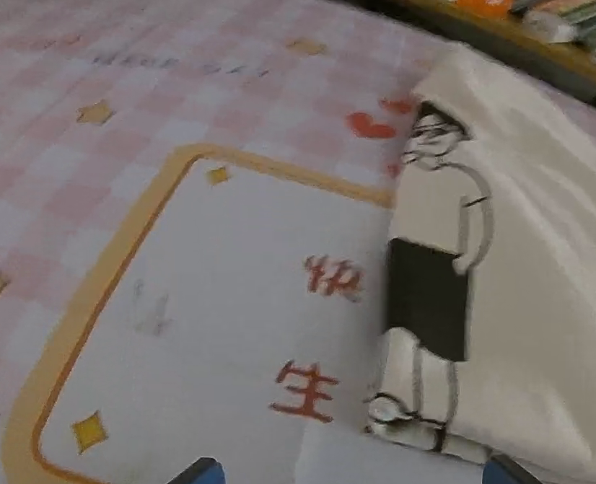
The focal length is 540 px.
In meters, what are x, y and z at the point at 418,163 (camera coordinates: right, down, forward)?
(0.069, -0.047, 0.310)

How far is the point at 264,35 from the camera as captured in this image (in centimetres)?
43.9

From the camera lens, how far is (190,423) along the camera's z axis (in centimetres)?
17.5

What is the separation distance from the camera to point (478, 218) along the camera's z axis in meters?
0.277

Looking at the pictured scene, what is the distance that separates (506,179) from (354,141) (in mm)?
96

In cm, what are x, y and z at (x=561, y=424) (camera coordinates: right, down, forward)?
(10.5, 7.1, 18.9)

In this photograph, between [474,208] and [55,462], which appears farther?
[474,208]

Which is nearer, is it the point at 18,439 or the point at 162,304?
the point at 18,439

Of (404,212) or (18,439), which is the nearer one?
(18,439)

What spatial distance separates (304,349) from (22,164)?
177 mm

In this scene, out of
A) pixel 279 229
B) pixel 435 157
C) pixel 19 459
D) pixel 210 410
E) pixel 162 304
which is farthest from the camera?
pixel 435 157

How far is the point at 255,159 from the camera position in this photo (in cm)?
29.6

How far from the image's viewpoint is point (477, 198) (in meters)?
0.288

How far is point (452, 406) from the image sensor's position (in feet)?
0.600

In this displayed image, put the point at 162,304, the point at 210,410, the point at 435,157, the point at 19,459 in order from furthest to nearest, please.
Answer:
the point at 435,157
the point at 162,304
the point at 210,410
the point at 19,459

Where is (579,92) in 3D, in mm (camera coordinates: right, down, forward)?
(336, -197, 584)

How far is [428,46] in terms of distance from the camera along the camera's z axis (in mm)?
515

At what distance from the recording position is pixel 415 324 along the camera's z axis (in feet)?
0.688

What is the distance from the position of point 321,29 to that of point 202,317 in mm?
356

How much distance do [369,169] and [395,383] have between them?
0.159 meters

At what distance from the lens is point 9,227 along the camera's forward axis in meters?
0.224

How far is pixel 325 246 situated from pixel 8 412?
0.514 ft

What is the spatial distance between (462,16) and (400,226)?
1.307 feet
